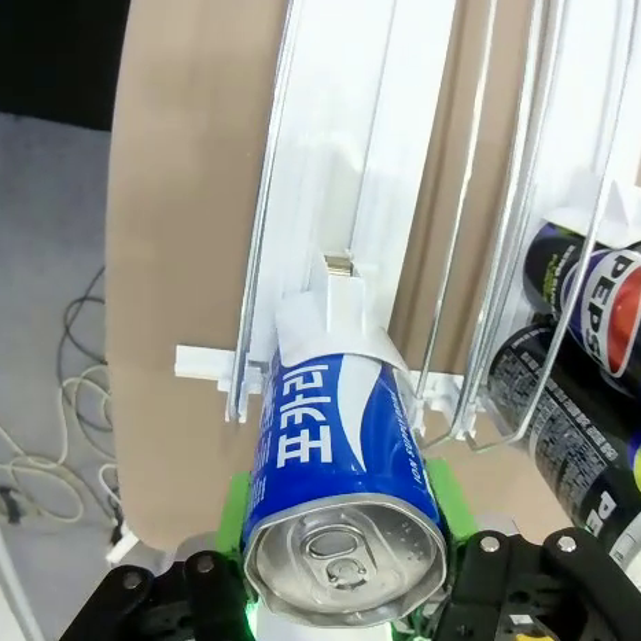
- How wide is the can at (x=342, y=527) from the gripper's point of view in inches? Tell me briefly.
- Somewhere near 1.8 inches.
